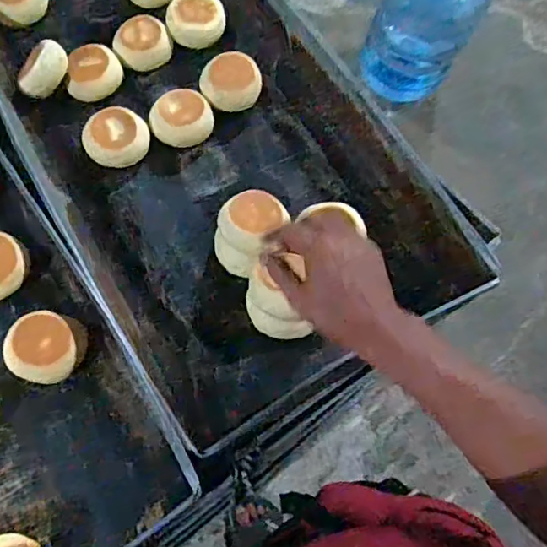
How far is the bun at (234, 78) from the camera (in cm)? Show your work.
Edge pixels: (198, 82), (262, 82)
Actual size ≈ 8.3 cm
Size in the image = 262 − 198 = 64 px
Focal length ≈ 570 px
Depth = focal length × actual size / size in the image = 570 × 8.3 / 64 = 73.9 cm
